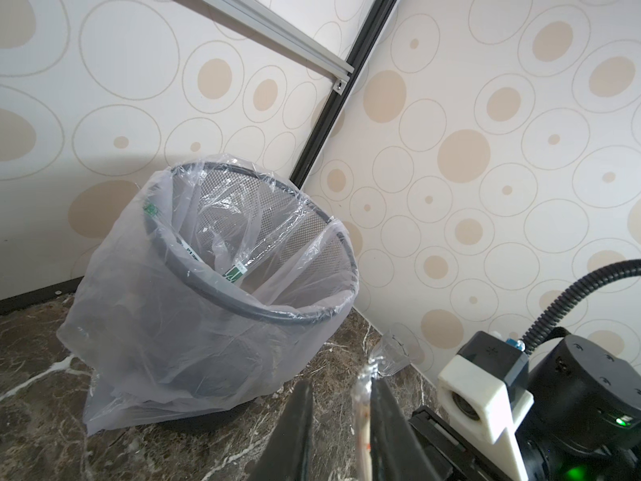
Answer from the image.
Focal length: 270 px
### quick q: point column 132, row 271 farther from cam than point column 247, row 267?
no

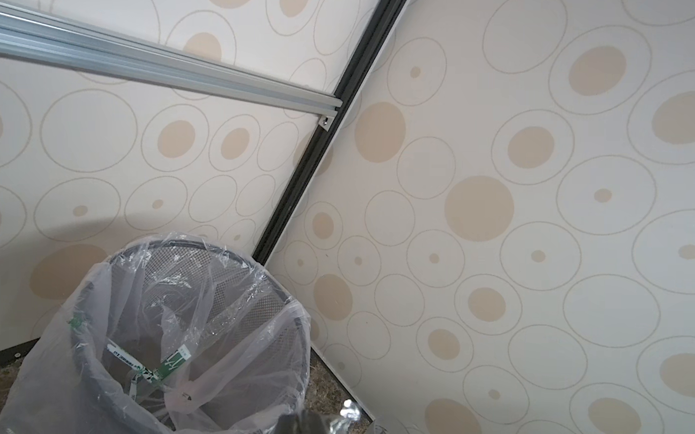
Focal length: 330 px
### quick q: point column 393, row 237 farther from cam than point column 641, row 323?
yes

